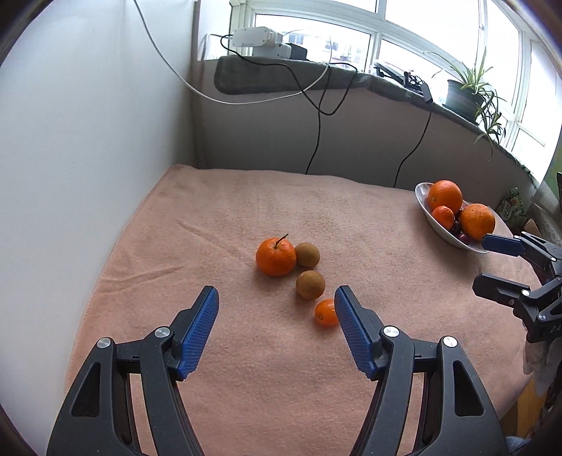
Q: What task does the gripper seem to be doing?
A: Picking up fruit
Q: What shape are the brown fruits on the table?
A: They are roundish.
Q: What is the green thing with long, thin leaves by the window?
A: A potted plant
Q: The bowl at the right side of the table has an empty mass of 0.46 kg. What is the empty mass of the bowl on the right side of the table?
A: 0.46 kg
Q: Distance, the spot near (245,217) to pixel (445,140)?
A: 0.568 m.
